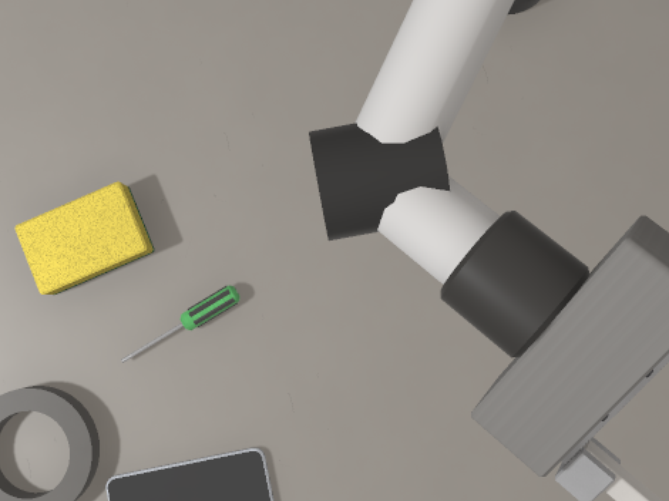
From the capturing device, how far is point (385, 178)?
45.6cm

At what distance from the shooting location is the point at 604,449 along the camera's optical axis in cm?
47.8

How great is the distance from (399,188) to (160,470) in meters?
0.418

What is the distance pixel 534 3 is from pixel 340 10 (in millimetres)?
176

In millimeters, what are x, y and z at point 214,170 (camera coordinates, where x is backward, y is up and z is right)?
(-776, 74, -111)

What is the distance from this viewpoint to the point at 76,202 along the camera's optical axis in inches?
29.22

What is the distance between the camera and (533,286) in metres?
0.435

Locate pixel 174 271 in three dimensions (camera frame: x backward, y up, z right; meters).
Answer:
(-0.770, -0.019, -0.147)

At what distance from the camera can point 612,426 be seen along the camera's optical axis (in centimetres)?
75.6

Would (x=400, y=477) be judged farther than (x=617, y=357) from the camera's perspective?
Yes

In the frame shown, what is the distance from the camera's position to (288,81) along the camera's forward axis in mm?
780

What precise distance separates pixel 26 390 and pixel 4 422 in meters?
0.042

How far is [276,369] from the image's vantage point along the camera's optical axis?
30.06 inches

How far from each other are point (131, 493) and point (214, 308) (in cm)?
18.0

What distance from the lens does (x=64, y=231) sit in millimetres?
741
